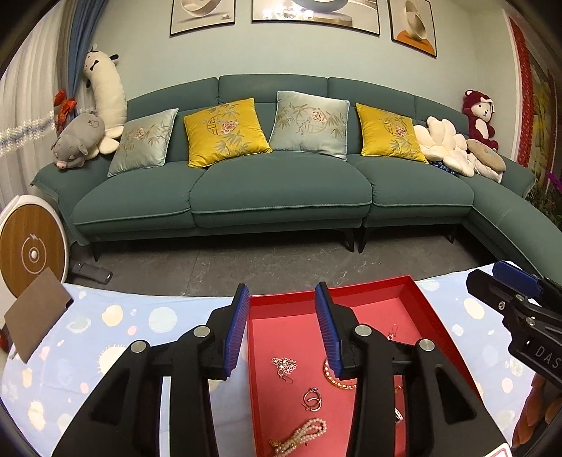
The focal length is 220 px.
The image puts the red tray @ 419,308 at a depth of 0.25 m.
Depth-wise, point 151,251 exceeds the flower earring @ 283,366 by 0.81 m.
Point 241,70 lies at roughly 1.13 m from the camera.
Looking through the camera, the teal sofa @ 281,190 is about 0.77 m away.
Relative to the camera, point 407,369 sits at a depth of 0.06 m.
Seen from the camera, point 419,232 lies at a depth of 1.16 m.
